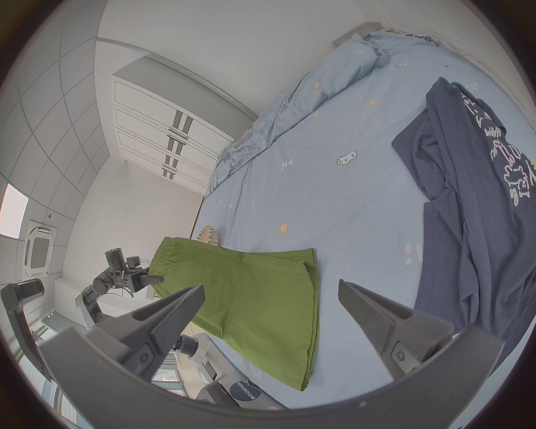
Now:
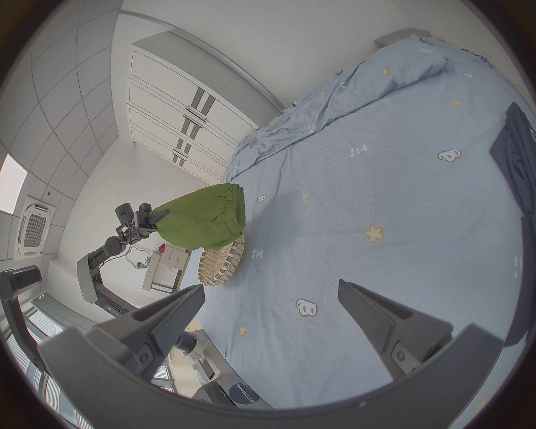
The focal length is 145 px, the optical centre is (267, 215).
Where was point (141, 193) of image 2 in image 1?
[136, 207]
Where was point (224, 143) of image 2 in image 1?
[206, 156]
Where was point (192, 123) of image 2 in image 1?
[176, 141]
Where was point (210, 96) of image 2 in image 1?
[188, 117]
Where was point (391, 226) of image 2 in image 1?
[293, 222]
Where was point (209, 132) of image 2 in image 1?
[192, 147]
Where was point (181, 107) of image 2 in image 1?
[164, 128]
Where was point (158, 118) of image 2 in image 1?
[146, 138]
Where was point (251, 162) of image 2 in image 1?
[225, 175]
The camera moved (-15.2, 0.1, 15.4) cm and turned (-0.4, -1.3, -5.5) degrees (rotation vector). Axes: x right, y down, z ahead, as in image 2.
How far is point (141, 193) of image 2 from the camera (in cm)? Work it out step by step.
Match in image 1: (136, 207)
Lens distortion: too large to triangulate
Estimated depth ≈ 218.6 cm
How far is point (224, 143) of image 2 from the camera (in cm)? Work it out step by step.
Match in image 1: (206, 156)
Lens distortion: too large to triangulate
Estimated depth ≈ 148.1 cm
